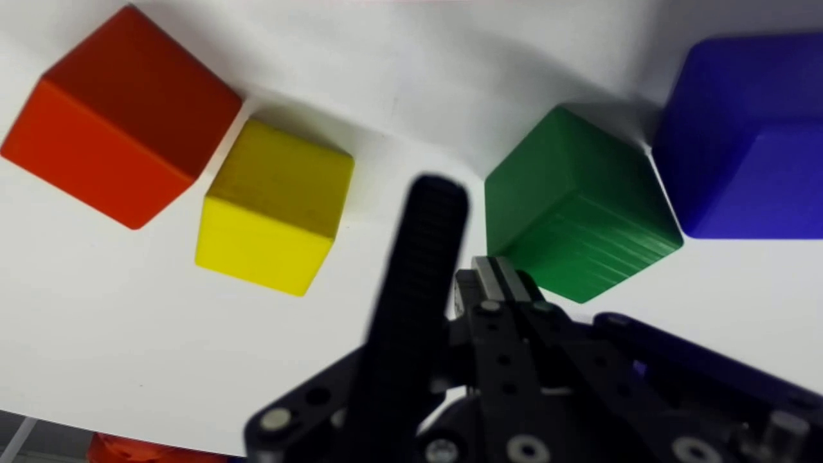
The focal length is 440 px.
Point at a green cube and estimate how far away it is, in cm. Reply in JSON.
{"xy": [579, 205], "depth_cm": 14.3}
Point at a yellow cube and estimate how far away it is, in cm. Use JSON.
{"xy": [276, 199], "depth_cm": 17.2}
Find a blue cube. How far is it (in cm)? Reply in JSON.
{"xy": [759, 142], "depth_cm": 11.7}
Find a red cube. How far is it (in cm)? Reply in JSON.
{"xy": [122, 122], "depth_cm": 14.2}
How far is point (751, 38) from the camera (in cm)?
14.6
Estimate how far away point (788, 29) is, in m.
0.145
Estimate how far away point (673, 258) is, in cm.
23.8
